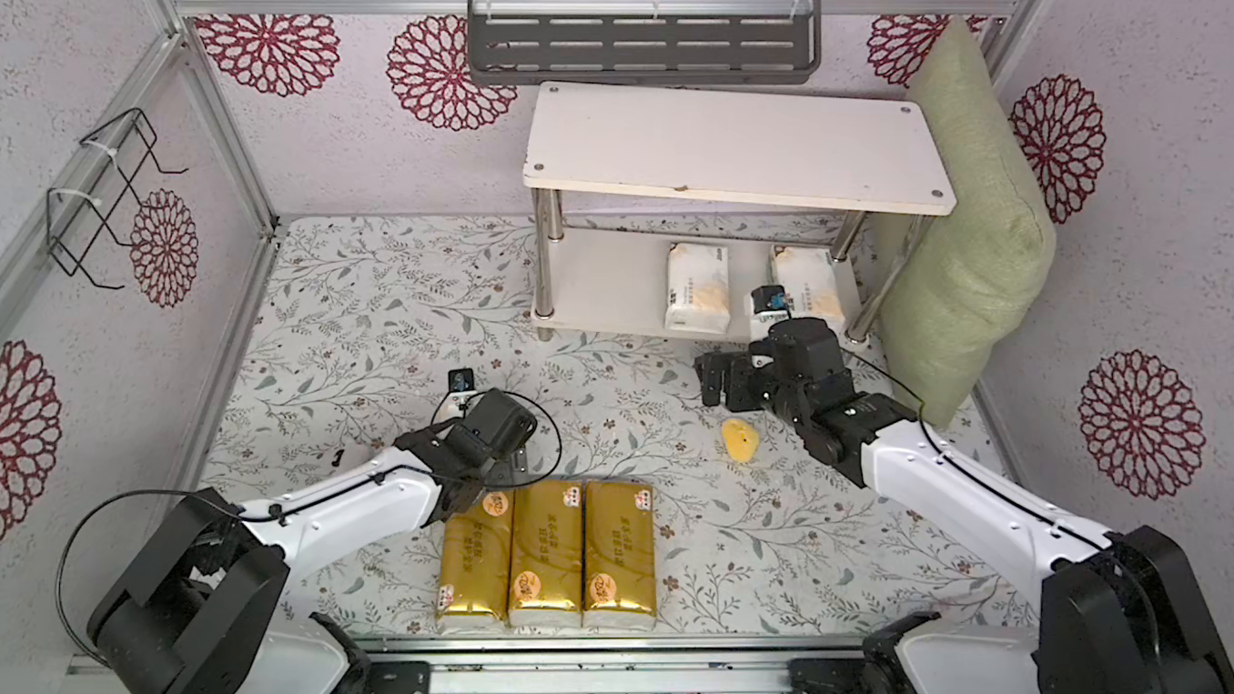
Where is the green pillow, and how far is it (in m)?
(962, 277), 0.775 m
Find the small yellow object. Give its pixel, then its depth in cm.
(741, 440), 93.4 cm
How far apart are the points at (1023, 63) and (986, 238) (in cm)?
44.9
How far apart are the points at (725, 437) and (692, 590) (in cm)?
21.3
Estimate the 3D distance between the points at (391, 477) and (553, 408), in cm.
43.9
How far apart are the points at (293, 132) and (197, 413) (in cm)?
47.7
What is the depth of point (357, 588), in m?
0.833
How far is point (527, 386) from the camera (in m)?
1.025
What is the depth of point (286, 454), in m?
0.949
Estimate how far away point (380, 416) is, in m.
0.990
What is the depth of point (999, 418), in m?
1.039
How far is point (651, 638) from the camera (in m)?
0.814
